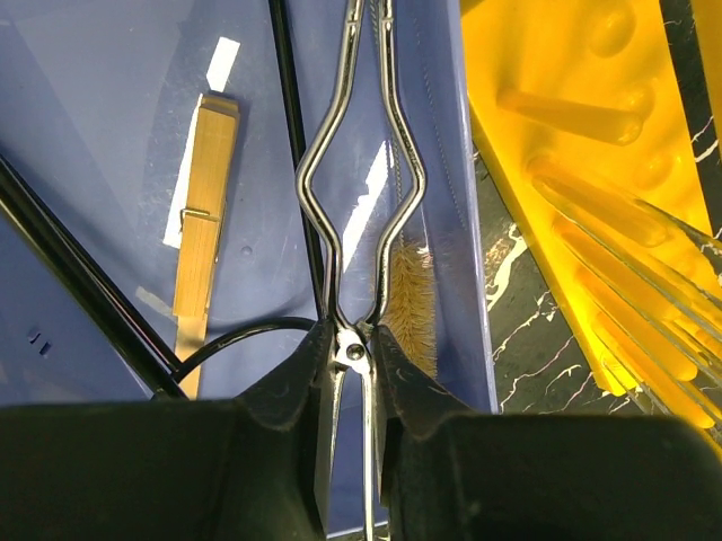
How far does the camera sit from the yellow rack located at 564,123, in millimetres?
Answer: 126 millimetres
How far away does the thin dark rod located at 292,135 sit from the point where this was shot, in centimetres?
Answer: 16.8 centimetres
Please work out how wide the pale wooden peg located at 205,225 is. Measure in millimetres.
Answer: 16 millimetres
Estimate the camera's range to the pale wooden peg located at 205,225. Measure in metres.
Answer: 0.174 metres
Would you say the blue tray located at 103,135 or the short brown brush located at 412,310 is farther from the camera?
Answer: the short brown brush
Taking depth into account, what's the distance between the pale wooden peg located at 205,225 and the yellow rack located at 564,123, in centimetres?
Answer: 13.2 centimetres
